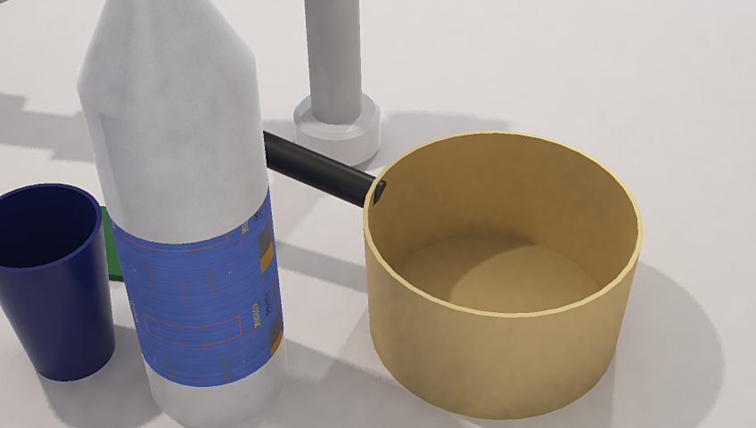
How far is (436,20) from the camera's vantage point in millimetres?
989

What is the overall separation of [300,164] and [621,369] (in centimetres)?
24.3

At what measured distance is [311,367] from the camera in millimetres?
675

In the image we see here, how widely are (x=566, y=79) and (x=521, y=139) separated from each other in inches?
9.12

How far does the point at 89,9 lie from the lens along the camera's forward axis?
1011mm

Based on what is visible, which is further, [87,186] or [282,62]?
[282,62]

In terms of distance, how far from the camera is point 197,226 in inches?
20.92

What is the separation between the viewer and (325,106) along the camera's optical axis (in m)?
0.800

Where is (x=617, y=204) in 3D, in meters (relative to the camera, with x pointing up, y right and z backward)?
(0.006, 0.153, -0.670)

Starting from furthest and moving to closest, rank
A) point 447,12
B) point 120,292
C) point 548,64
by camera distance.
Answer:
point 447,12 → point 548,64 → point 120,292

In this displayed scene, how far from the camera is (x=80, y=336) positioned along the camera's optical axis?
2.109ft

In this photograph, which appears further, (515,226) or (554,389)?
(515,226)

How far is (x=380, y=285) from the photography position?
625 millimetres

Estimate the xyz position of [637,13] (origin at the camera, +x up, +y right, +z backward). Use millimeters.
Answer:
(189, 246, -993)

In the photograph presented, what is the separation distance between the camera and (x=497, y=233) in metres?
0.758

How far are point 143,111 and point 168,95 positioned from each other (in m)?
0.014

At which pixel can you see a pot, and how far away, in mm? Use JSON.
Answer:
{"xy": [488, 256], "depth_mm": 744}

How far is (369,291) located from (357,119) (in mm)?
199
